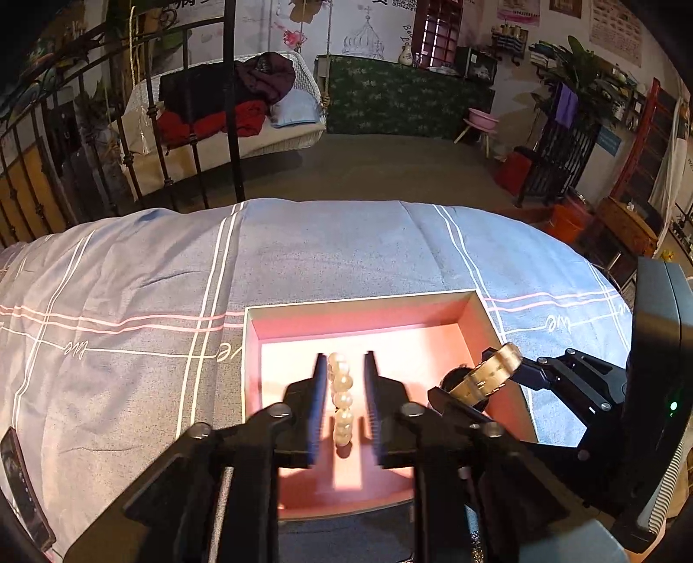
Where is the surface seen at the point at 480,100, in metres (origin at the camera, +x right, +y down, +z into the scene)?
(1.445, -2.067, 2.038)

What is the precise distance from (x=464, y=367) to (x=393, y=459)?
0.182m

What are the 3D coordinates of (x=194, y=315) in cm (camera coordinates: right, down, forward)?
(-15.9, 2.4, 24.5)

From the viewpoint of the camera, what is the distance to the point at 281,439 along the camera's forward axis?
67 millimetres

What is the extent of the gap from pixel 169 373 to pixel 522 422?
305 mm

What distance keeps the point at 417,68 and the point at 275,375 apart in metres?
2.634

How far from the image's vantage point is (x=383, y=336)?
238 mm

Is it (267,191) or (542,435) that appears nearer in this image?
(542,435)

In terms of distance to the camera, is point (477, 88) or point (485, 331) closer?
point (485, 331)

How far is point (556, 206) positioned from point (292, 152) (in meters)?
2.004

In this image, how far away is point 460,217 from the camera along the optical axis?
0.373 metres

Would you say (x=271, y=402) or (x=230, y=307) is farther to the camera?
(x=230, y=307)

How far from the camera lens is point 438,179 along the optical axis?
63.68 inches

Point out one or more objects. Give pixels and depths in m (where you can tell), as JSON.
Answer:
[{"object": "dark phone", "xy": [22, 490]}, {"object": "open pink-lined box", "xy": [364, 310], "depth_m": 0.213}, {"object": "pearl bracelet", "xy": [341, 401]}, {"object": "silver chain", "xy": [475, 541]}]

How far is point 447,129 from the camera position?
2.225 meters

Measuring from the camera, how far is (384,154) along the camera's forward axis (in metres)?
1.808

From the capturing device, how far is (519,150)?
4.837 feet

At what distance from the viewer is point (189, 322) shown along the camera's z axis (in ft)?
0.785
